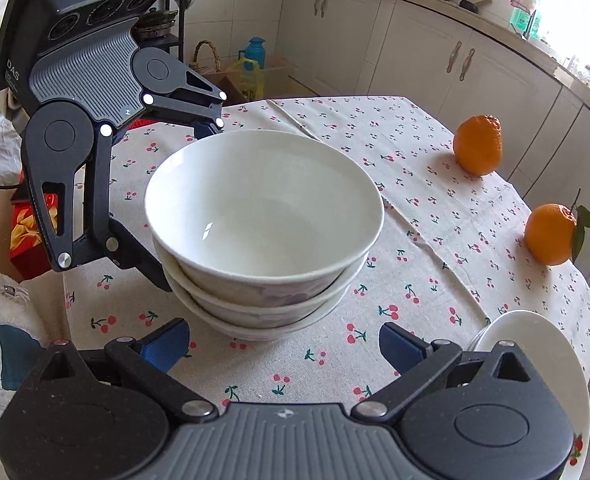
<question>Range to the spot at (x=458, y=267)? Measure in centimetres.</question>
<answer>Depth: 25.7 cm.</answer>
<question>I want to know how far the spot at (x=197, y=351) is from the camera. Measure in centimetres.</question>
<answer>That's 16.7 cm.</answer>
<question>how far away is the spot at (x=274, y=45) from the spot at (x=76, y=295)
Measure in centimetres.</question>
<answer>Close to 198.1 cm.</answer>
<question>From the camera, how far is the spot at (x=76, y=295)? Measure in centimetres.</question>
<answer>The depth is 17.0 cm.</answer>
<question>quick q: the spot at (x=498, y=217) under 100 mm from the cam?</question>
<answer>No</answer>
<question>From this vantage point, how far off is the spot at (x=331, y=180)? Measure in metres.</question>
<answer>Maybe 0.160 m.</answer>
